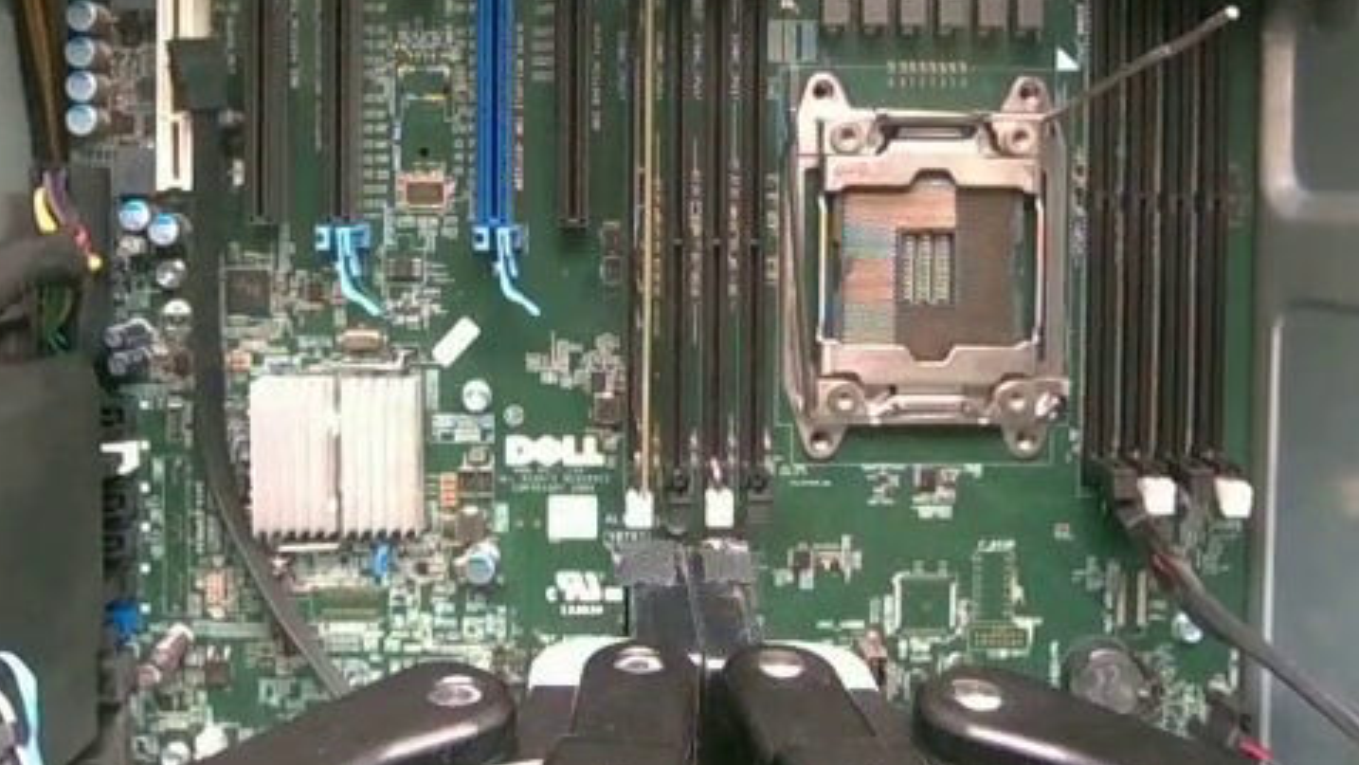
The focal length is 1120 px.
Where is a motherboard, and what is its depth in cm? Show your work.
Position in the image: (675, 200)
Edge pixels: (122, 241), (1249, 188)
Apparent size = sqrt((1249 - 122)^2 + (241 - 188)^2) = 1128 px
Physical size: about 30.3 cm
Distance = focal length * physical size / apparent size = 1120 * 30.3 / 1128 = 30.1 cm
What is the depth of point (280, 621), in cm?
28.9
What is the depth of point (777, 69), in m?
0.302
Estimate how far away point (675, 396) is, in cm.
30.0
